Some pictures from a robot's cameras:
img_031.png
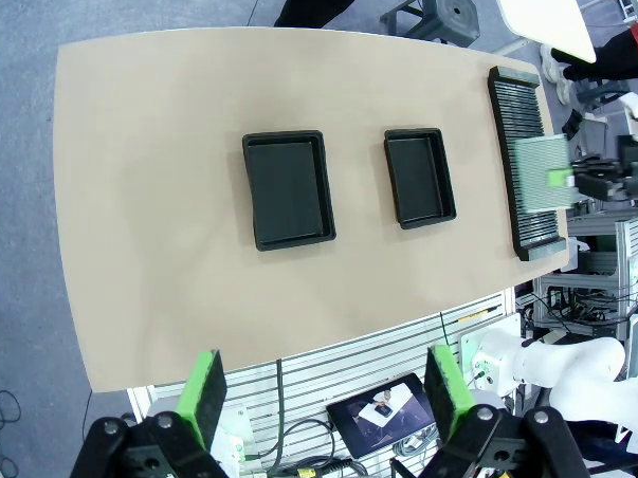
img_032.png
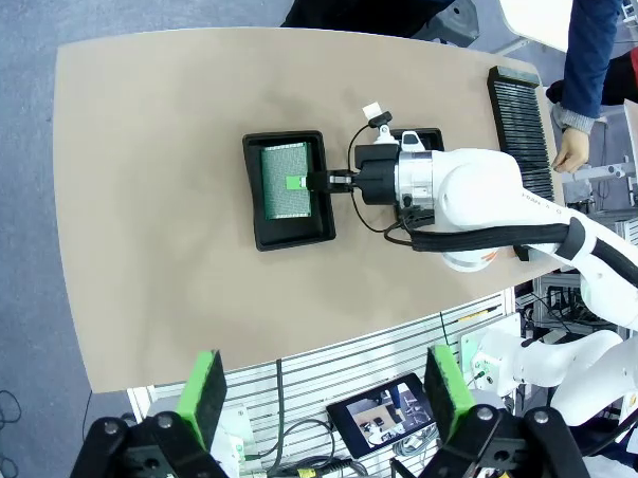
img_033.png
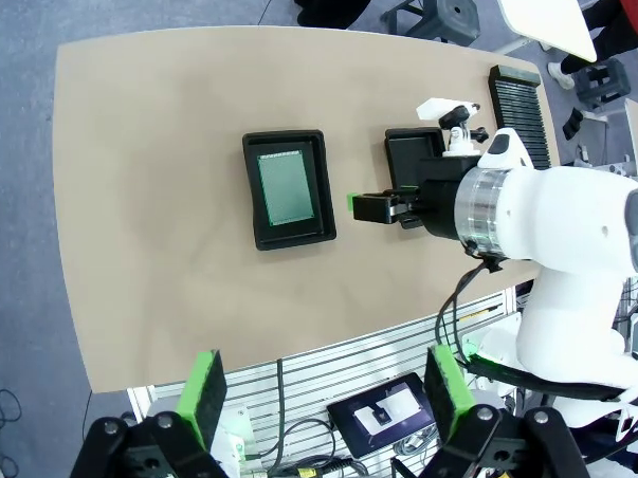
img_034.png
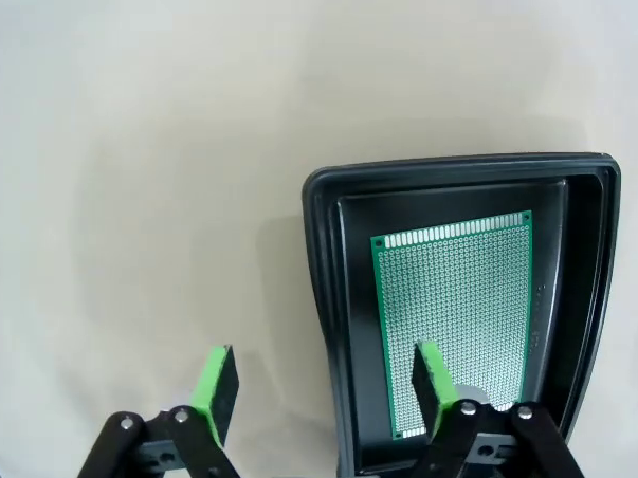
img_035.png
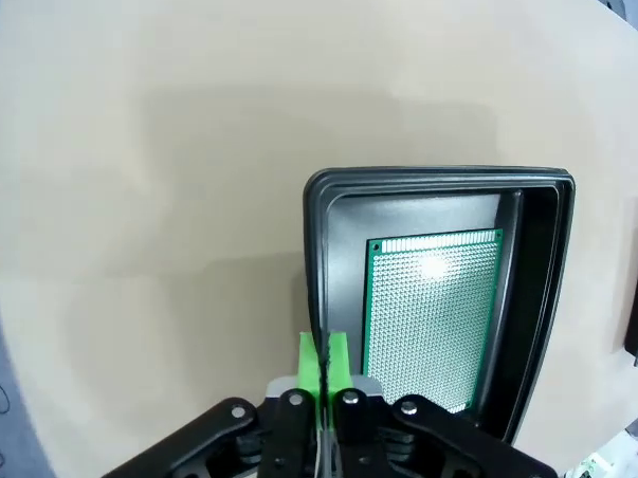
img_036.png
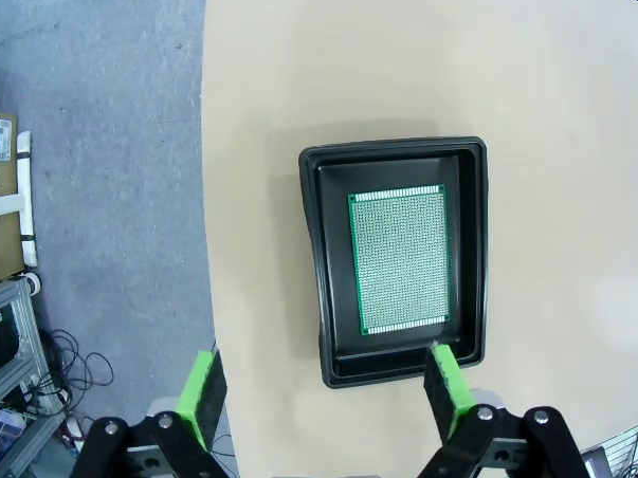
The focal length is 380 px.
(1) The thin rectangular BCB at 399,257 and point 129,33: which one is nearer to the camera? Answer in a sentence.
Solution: That would be the thin rectangular BCB at 399,257.
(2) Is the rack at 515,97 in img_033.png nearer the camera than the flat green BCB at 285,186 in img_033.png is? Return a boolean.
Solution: False
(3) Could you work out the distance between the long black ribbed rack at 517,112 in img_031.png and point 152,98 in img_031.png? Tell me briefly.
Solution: Roughly 0.83 meters.
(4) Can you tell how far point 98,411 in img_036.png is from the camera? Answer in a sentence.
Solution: That's 1.28 meters.
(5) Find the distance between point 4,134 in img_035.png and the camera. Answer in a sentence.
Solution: The depth is 0.15 meters.
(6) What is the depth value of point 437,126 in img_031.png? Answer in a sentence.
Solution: Point 437,126 in img_031.png sits about 0.77 meters away.
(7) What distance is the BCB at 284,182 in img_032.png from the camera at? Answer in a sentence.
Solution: It's roughly 0.62 meters from the lens.
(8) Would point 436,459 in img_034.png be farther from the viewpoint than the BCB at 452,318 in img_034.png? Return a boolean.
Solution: False
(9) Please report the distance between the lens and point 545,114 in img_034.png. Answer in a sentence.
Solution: I'd estimate 0.15 meters.
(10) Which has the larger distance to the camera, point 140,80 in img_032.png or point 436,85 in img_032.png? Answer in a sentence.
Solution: I think point 436,85 in img_032.png.
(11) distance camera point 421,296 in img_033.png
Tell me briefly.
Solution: Roughly 0.74 meters from the viewpoint.
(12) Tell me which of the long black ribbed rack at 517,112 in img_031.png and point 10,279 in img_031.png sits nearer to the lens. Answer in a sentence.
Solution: Pretty sure it's the long black ribbed rack at 517,112 in img_031.png.
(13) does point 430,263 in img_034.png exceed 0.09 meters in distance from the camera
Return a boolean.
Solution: True
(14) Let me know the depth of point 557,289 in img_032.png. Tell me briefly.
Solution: Somewhere near 2.02 meters.
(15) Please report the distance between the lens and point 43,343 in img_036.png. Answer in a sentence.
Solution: It's roughly 1.18 meters from the lens.
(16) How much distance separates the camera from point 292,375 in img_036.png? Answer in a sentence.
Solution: It's about 0.32 meters away.
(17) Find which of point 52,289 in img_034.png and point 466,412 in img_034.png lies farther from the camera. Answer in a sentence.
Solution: The farther one is point 52,289 in img_034.png.
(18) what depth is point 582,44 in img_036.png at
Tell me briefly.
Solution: 0.28 meters or so.
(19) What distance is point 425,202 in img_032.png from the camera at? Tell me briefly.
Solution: Roughly 0.52 meters.
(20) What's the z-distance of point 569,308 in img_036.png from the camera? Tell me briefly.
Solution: Approximately 0.33 meters.
